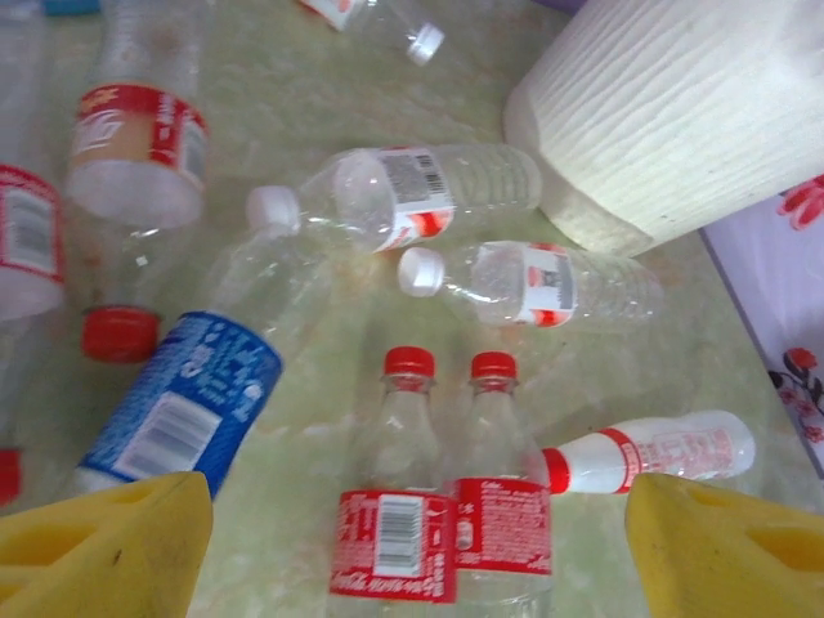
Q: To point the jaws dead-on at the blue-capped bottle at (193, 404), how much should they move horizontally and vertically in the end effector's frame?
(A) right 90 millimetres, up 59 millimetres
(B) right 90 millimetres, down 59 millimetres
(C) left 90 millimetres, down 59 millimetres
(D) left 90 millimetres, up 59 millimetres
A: C
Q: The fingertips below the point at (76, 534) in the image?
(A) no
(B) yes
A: A
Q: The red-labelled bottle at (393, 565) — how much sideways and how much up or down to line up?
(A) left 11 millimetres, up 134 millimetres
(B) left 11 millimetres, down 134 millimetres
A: B
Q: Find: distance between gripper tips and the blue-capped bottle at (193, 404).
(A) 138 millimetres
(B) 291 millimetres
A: A
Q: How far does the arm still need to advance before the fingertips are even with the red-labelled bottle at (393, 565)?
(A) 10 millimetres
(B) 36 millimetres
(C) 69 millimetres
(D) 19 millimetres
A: C
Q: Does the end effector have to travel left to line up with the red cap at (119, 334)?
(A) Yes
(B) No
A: A
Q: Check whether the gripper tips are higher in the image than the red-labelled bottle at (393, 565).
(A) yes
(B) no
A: A
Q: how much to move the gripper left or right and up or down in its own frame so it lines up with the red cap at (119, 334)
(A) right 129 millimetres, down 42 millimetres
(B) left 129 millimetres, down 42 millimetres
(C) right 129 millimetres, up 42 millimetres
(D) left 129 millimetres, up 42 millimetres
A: B
